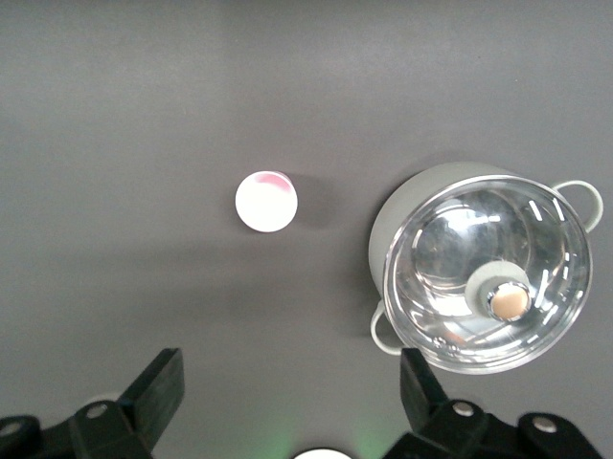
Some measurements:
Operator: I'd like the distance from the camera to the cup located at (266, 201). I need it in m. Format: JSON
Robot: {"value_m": 0.464}
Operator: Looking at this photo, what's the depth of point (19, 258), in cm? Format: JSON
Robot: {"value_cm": 57.2}
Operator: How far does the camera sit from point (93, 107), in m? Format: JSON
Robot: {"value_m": 0.512}
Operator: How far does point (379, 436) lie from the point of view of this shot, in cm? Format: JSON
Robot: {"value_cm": 65.3}
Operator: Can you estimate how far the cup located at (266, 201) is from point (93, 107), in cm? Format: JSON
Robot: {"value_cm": 28.7}
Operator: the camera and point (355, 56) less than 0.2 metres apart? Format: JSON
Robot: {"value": false}
